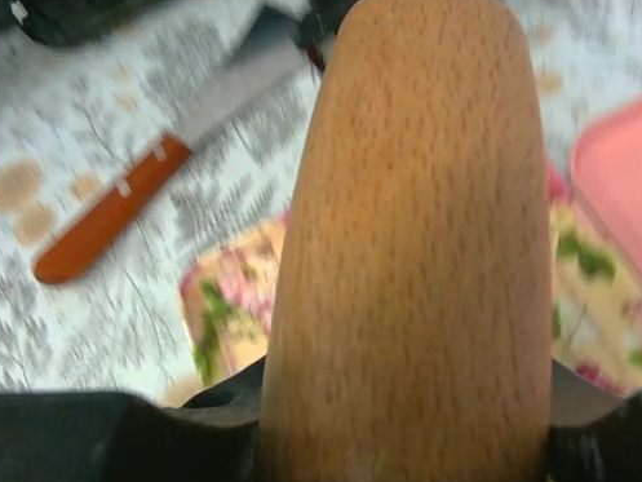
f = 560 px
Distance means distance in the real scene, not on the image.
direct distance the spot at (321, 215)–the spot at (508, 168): 1 in.
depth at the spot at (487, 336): 2 in.
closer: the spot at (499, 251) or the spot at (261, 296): The spot at (499, 251).
